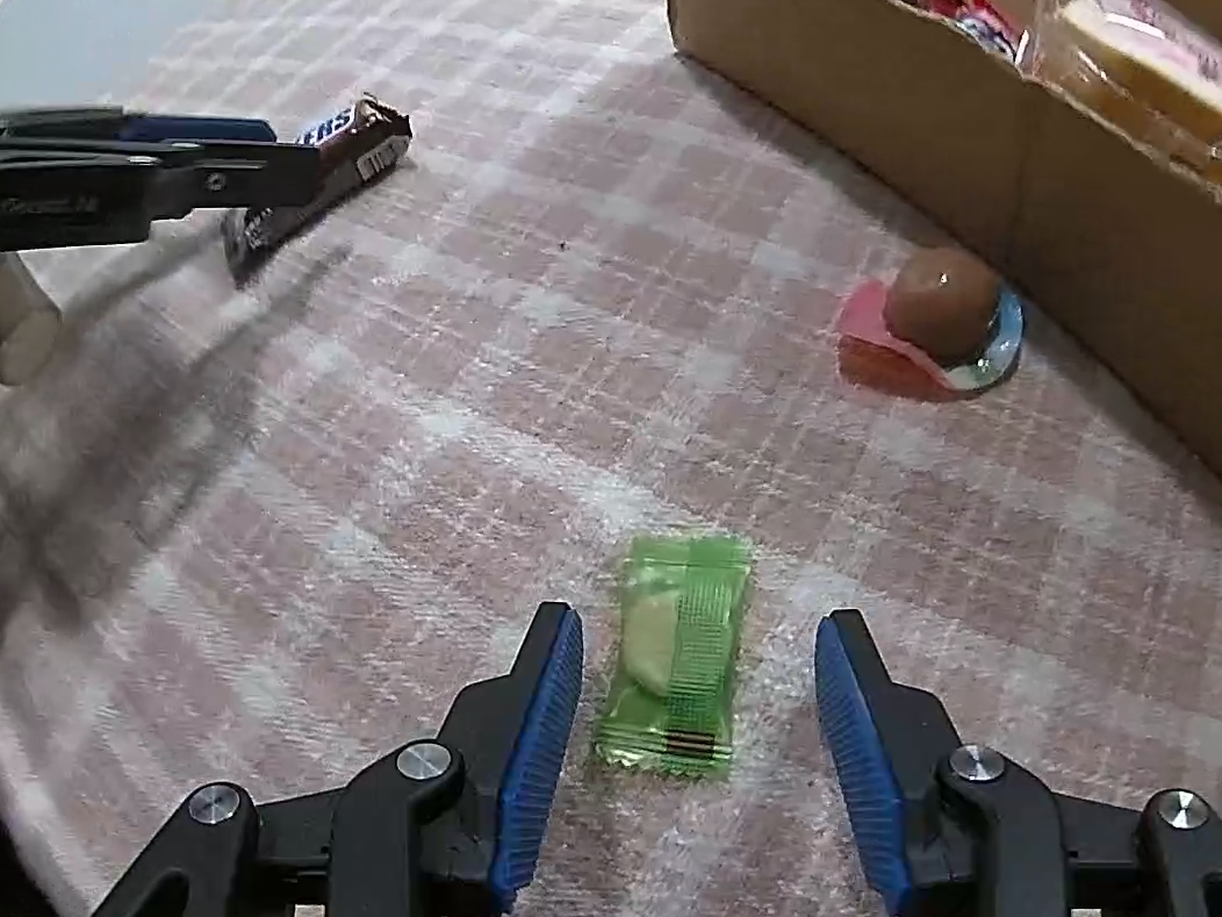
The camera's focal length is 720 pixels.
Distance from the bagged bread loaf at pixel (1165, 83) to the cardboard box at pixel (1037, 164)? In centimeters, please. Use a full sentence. The distance of the cardboard box at pixel (1037, 164) from the bagged bread loaf at pixel (1165, 83) is about 5.0 centimeters.
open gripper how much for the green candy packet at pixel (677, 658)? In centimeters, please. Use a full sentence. The true width of the green candy packet at pixel (677, 658) is 2.3 centimeters.
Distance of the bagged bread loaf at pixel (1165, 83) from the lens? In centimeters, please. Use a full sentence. The bagged bread loaf at pixel (1165, 83) has a depth from the camera of 13.3 centimeters.
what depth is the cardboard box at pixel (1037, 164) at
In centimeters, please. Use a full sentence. The distance between the lens and the cardboard box at pixel (1037, 164) is 13.8 centimeters.
